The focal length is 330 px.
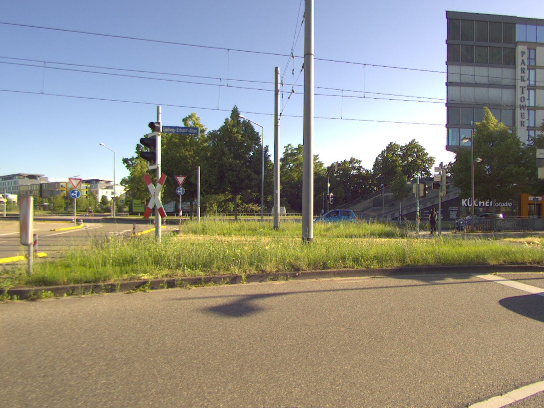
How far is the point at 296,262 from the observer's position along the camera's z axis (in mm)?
6773

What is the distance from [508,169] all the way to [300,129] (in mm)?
30246

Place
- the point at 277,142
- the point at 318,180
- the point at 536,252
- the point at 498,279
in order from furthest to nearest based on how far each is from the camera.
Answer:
the point at 318,180, the point at 277,142, the point at 536,252, the point at 498,279

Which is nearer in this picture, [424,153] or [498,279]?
[498,279]

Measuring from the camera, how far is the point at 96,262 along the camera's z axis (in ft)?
19.3

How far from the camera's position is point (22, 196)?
560cm

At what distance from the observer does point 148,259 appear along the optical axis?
6.56m

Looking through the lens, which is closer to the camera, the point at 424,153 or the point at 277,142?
the point at 277,142

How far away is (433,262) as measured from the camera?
7.33m

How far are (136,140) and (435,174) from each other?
5823cm

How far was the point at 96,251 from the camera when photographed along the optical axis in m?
6.73

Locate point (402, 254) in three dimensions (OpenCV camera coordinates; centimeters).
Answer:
(305, 113, 766)

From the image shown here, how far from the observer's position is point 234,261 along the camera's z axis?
651 centimetres

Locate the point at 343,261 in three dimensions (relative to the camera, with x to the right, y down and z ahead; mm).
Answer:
(1523, 1170, 7027)

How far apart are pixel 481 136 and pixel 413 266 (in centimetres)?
3232

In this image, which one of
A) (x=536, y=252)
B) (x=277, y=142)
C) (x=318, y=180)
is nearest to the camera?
(x=536, y=252)

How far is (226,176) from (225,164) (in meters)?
1.45

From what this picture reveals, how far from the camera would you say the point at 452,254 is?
772cm

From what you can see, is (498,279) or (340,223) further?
(340,223)

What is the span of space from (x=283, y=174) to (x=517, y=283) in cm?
6898

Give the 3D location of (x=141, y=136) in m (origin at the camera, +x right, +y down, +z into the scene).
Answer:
(-24.46, -12.30, 64.96)

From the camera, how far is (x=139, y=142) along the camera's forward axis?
6418 centimetres

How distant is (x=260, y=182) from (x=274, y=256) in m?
27.1
